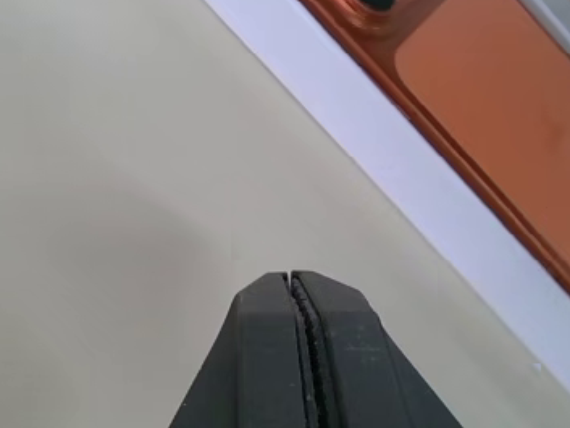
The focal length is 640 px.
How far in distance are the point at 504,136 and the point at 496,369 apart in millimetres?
61

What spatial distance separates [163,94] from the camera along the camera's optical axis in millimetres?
146

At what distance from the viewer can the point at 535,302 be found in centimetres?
16.7

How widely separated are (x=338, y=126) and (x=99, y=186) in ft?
0.22

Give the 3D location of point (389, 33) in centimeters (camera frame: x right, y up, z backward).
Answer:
(2.6, 4.5, -16.3)

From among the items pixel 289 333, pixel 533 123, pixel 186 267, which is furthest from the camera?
pixel 533 123

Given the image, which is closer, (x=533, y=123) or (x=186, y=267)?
(x=186, y=267)

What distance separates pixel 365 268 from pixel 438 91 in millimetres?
49

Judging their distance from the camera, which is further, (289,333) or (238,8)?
(238,8)

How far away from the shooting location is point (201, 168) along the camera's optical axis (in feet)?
0.47

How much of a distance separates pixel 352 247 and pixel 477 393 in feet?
0.16

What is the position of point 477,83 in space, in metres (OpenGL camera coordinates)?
(0.050, 0.035, -0.174)

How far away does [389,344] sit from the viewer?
0.07m

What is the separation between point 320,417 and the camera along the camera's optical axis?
0.07m

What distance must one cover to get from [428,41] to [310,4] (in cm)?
3.5

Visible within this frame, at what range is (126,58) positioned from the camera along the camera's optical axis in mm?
145

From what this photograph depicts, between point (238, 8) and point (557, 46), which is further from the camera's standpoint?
point (557, 46)

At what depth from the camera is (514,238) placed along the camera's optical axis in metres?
0.16

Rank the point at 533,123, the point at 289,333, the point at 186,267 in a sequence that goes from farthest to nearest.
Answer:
the point at 533,123 > the point at 186,267 > the point at 289,333

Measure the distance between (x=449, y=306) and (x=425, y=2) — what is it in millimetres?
81

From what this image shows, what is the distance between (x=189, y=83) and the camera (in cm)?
15.2

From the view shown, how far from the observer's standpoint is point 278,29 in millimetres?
158

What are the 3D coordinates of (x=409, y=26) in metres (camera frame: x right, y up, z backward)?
(0.031, 0.048, -0.168)
